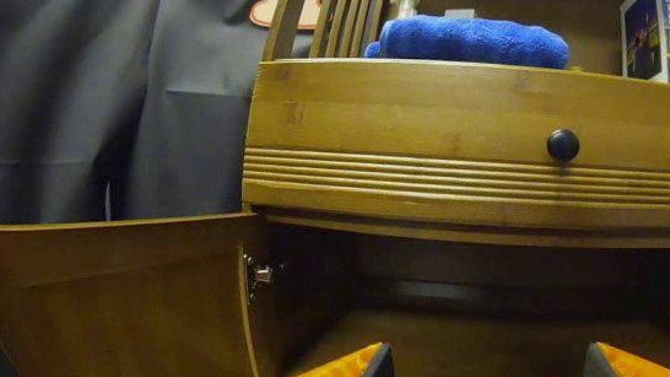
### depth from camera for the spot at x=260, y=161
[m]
Approximately 0.347m

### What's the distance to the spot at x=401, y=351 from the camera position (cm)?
Approximately 47.4cm

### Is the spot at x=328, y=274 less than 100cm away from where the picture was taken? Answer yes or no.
Yes

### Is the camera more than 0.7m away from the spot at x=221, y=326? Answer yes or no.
No

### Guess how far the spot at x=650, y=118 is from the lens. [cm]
Approximately 23.8cm

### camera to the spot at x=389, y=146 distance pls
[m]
Approximately 0.310m

